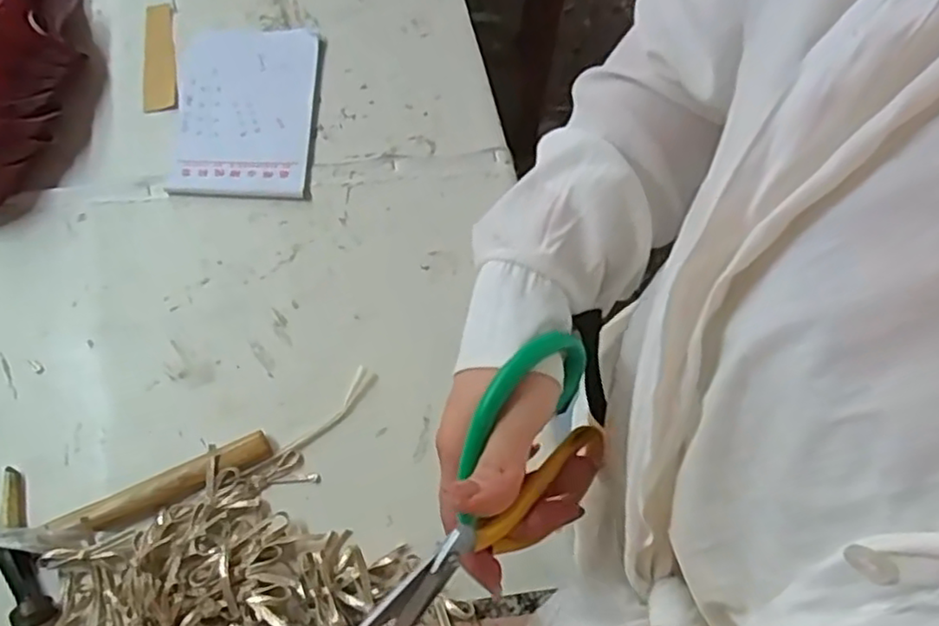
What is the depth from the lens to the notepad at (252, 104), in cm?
73.4
